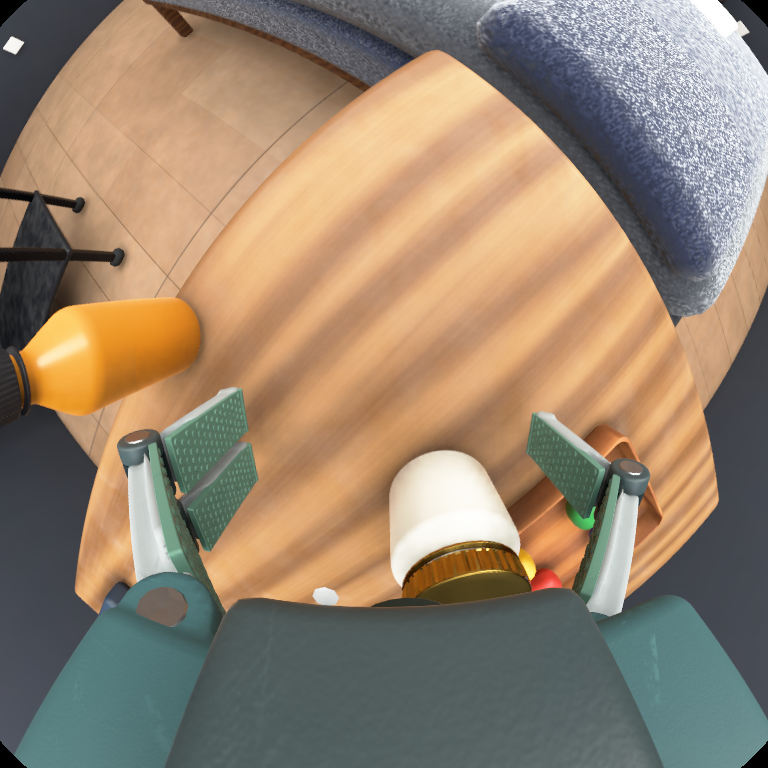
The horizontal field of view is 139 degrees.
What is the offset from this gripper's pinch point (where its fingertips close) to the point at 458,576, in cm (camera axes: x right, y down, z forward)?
(2.6, 4.5, -6.8)

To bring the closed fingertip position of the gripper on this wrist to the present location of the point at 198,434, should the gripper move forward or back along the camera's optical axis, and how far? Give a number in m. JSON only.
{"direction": "back", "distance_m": 0.053}

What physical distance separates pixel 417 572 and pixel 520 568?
0.045 meters

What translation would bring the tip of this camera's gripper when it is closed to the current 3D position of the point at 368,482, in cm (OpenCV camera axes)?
(-1.4, 3.7, 3.4)

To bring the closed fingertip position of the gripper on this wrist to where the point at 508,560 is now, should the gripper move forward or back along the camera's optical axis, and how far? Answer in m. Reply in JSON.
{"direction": "back", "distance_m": 0.060}

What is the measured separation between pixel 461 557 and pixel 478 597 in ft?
0.070

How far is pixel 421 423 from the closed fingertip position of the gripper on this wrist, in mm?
31

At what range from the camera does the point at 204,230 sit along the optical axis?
2.878 ft

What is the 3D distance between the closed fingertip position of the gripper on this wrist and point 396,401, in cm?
2.7

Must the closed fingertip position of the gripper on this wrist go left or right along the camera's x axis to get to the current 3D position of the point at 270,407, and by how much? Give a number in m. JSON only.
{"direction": "left", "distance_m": 0.076}

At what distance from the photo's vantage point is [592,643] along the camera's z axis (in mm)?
14

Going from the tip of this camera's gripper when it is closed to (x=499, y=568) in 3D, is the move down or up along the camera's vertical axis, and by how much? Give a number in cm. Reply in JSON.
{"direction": "down", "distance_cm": 4.4}

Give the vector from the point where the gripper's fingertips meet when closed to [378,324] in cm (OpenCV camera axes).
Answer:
(-0.7, -6.4, 0.7)

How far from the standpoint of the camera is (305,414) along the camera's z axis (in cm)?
19.5

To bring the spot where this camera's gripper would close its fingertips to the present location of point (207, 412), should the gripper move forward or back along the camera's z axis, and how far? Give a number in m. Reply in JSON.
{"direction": "back", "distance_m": 0.044}

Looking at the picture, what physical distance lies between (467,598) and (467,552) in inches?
0.83

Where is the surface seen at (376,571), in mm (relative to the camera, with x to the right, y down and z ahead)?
(-6, 156, 232)

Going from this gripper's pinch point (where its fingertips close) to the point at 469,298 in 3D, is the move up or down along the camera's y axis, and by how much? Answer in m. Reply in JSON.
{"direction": "up", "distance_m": 0.080}

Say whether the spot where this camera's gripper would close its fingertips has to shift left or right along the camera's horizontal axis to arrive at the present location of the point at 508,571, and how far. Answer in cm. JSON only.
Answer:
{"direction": "right", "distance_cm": 4.7}

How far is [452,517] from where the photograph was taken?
0.134 meters
